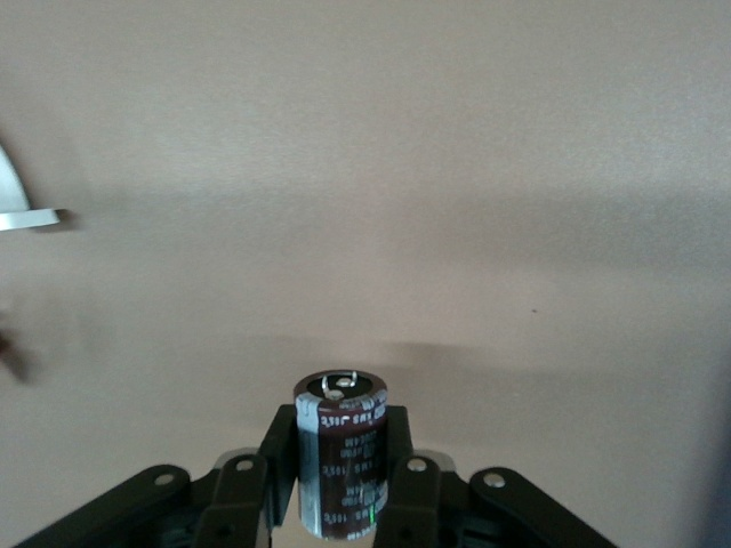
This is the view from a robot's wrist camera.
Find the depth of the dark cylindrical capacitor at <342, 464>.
Estimated at 13.4 centimetres.
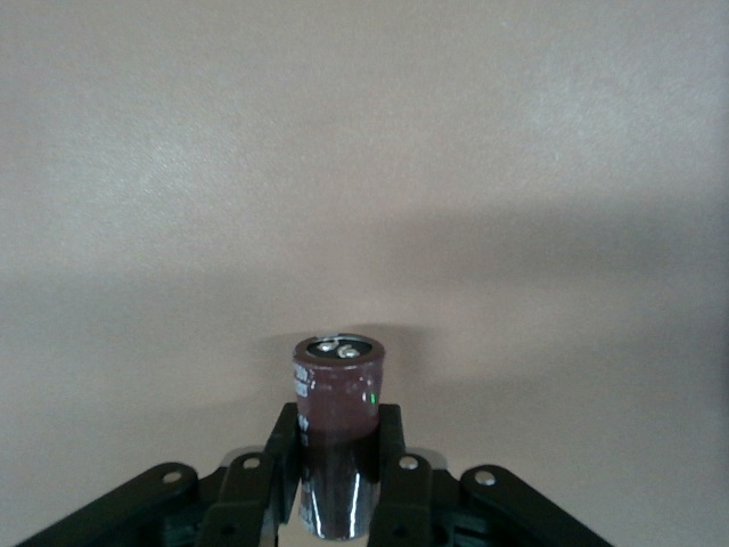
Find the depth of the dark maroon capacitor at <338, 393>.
Estimated at 13.2 centimetres.
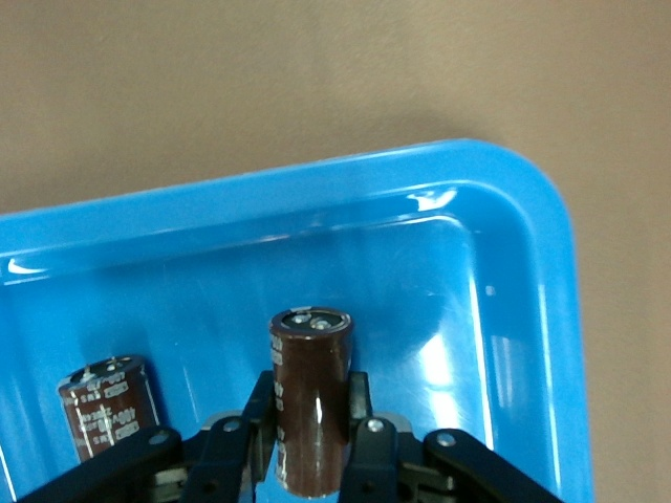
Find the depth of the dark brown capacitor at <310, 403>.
Estimated at 13.2 centimetres.
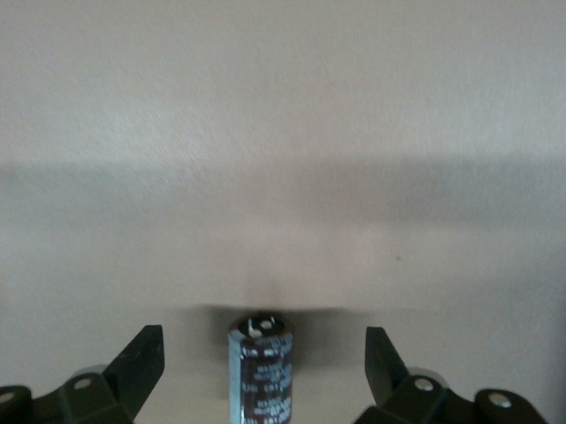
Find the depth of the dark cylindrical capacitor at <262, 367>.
Estimated at 14.5 centimetres.
